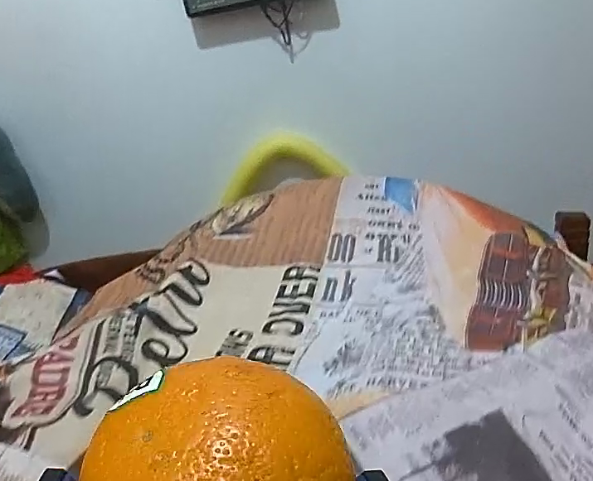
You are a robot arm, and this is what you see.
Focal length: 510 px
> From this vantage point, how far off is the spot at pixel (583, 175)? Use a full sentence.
The spot at pixel (583, 175) appears at a camera distance of 1.4 m.
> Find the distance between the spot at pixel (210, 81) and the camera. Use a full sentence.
Along the camera's viewing axis, the spot at pixel (210, 81) is 1.5 m out.
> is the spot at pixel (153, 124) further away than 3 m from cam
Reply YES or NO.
NO
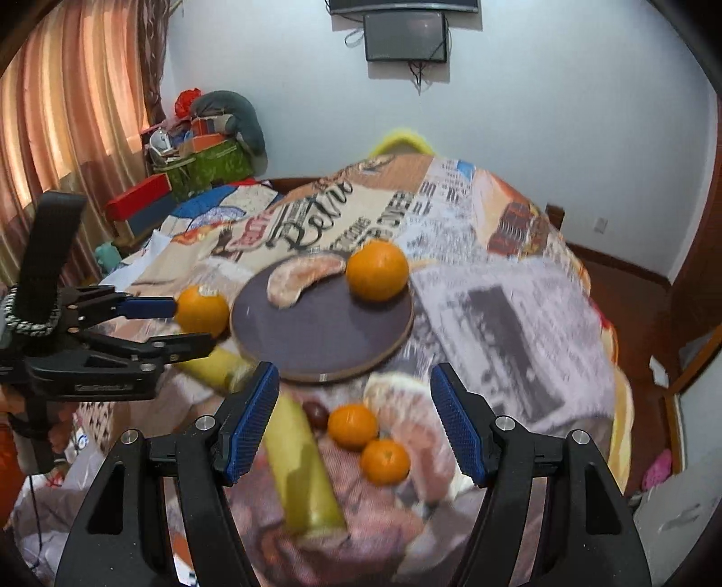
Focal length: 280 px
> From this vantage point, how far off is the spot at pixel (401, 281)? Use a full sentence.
The spot at pixel (401, 281) appears at a camera distance of 0.3 m.
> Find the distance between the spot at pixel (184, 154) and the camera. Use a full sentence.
Along the camera's viewing axis, the spot at pixel (184, 154) is 1.2 m out.
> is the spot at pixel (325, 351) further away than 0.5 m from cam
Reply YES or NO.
NO
